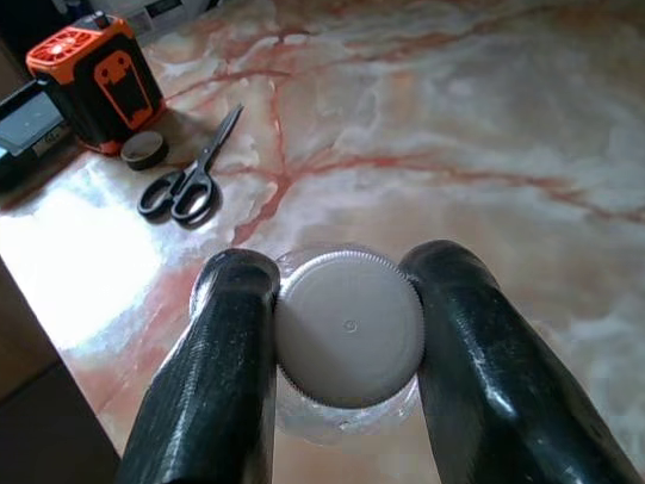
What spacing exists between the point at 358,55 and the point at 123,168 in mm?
253

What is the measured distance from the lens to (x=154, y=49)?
56.8cm

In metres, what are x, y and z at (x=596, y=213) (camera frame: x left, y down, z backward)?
(-0.176, -0.018, -0.313)

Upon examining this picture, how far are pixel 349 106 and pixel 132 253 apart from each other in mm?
223

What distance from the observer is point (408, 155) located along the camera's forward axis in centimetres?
37.5

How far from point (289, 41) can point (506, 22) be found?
0.222 meters

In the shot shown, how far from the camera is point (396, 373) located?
8.5 centimetres

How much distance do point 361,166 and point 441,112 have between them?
87 mm

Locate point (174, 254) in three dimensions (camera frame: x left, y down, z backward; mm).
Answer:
(110, 9, -352)

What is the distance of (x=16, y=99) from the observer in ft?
1.568

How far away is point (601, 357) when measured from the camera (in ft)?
0.842

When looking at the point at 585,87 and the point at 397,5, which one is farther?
the point at 397,5

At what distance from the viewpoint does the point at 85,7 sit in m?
0.763

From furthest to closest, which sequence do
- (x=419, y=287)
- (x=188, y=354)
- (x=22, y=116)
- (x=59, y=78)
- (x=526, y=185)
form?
(x=22, y=116) → (x=59, y=78) → (x=526, y=185) → (x=419, y=287) → (x=188, y=354)

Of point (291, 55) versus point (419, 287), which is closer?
point (419, 287)

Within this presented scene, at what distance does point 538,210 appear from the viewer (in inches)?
12.70

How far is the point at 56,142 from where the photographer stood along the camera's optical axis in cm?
45.8

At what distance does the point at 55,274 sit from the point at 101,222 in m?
0.056

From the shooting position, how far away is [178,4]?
0.748m

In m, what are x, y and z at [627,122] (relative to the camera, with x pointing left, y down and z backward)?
(-0.225, -0.089, -0.359)

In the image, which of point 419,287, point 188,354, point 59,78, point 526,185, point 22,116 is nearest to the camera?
point 188,354

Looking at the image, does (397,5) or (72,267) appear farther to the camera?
(397,5)

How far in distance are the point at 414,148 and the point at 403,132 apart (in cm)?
2.2
